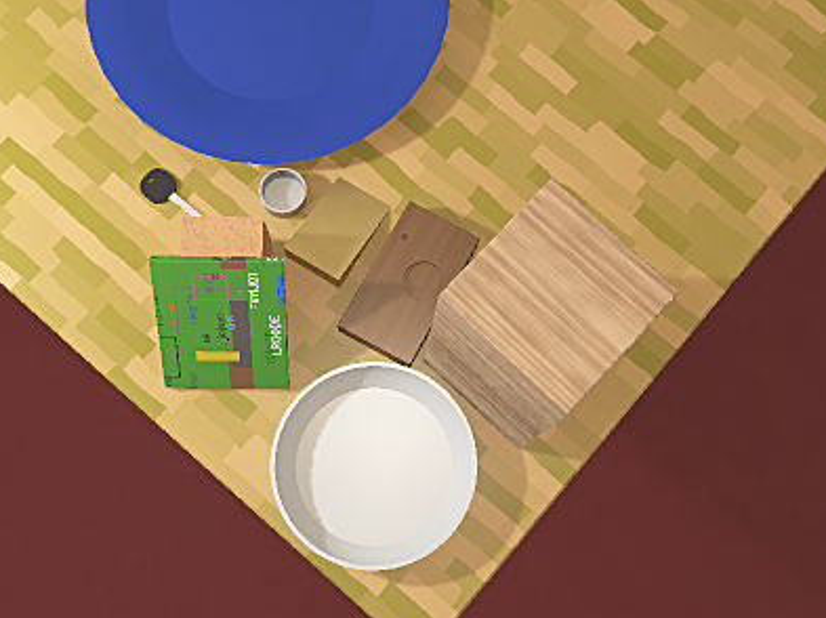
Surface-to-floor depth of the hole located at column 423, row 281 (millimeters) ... 3
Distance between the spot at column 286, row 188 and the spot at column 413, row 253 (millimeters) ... 107
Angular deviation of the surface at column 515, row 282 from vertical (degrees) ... 90
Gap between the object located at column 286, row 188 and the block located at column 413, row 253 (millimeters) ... 66
